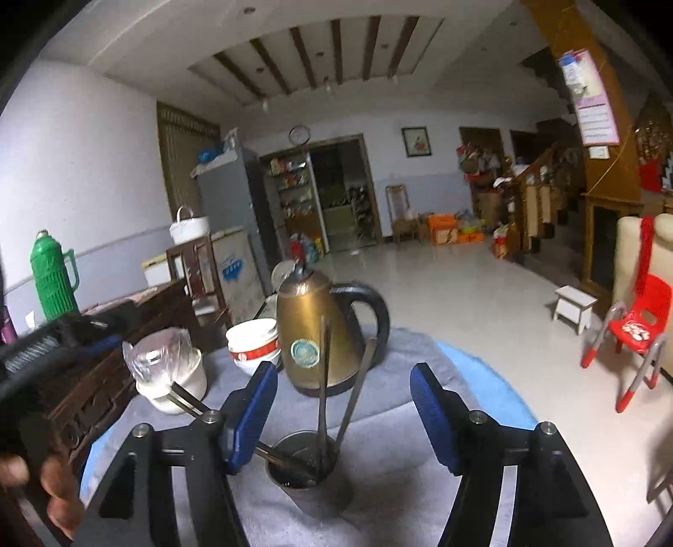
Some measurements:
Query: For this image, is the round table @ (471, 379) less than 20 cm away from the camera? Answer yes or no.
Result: No
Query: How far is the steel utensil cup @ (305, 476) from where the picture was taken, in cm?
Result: 22.7 cm
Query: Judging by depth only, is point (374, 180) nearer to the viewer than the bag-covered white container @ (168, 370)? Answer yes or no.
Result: No
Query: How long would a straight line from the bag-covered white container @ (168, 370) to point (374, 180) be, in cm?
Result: 447.8 cm
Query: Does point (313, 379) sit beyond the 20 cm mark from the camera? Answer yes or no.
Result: Yes
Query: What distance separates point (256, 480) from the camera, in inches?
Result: 11.6 in
